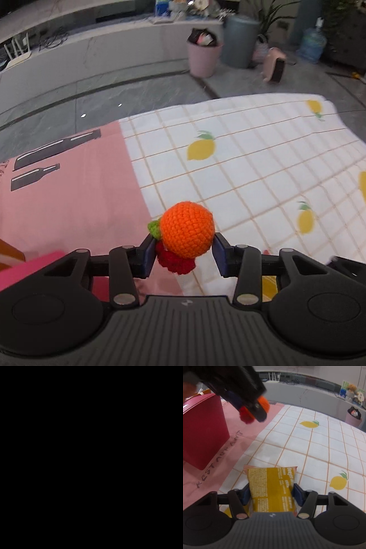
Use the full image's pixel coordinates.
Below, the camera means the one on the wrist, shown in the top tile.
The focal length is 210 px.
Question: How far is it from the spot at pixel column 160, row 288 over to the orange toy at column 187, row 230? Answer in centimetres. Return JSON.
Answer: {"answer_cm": 12.4}

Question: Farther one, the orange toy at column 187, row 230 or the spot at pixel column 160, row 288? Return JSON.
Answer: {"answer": "spot at pixel column 160, row 288"}

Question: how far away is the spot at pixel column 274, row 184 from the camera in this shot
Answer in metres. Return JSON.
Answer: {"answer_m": 0.286}

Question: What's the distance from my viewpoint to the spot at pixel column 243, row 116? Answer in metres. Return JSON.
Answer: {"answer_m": 0.364}

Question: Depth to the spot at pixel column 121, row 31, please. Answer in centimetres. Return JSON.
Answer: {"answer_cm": 103.6}

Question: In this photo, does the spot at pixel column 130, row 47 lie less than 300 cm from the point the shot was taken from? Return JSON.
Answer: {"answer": true}

